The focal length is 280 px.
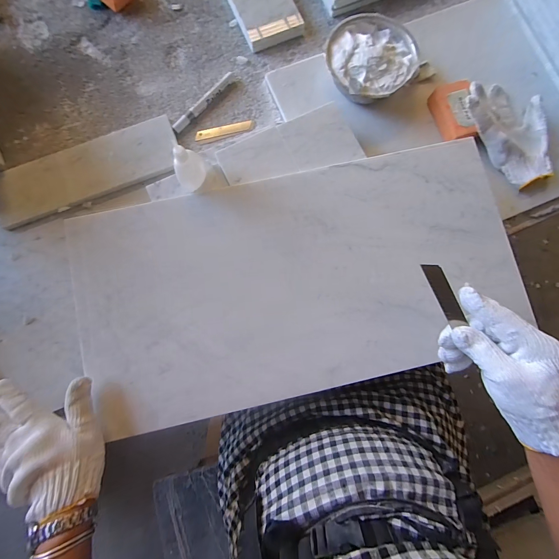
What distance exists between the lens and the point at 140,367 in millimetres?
373

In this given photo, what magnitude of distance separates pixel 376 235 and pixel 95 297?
1.311 feet

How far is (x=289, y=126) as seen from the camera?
430 mm

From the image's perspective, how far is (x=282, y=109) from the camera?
0.489m

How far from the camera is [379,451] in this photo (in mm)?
362

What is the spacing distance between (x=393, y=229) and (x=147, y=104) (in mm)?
466

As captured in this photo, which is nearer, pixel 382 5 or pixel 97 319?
pixel 97 319

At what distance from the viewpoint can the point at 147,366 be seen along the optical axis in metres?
0.373

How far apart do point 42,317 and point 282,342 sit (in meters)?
0.375

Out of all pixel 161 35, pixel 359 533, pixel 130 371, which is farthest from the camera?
pixel 161 35

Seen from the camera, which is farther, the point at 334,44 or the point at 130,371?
the point at 334,44

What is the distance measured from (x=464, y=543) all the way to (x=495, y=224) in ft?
1.282

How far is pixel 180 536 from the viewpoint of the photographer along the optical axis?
1.711 ft

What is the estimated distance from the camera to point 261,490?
0.377 m

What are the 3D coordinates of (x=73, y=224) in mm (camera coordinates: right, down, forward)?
(-286, -76, 392)

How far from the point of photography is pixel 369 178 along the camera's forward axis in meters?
0.408

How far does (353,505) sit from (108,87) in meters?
0.722

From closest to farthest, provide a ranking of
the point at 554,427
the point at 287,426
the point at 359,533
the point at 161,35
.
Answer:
the point at 554,427, the point at 359,533, the point at 287,426, the point at 161,35

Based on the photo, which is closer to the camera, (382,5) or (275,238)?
(275,238)

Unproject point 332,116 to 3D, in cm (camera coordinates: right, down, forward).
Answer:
(8.2, -25.5, 44.2)

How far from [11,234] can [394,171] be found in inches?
23.53

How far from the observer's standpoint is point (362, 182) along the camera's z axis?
16.04 inches

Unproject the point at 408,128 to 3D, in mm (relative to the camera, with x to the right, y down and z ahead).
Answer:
(221, -258, 483)
